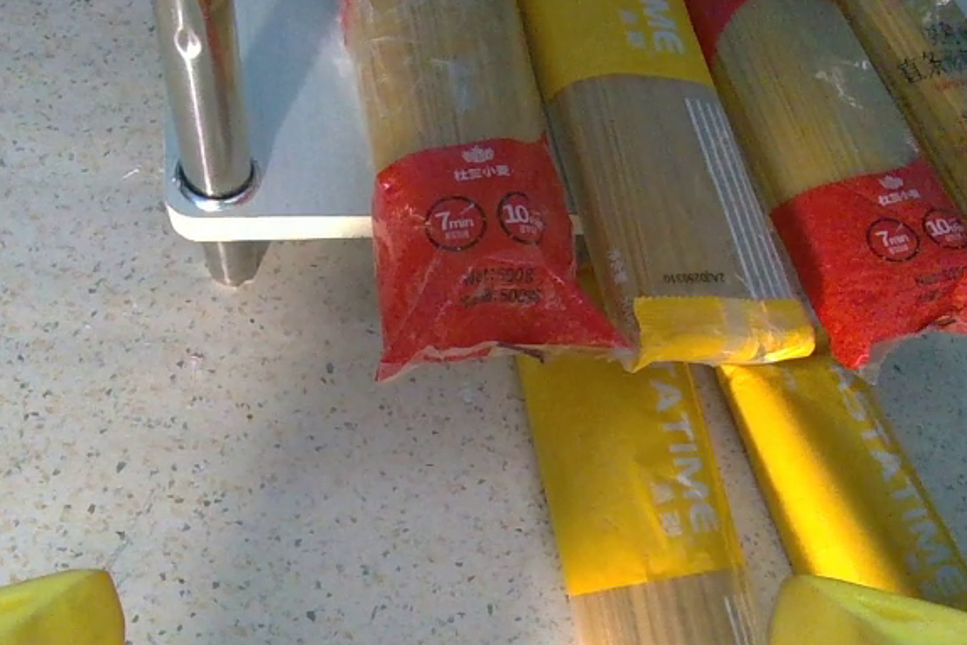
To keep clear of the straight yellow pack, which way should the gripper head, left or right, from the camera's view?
Left.
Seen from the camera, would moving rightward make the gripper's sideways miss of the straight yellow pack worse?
No.
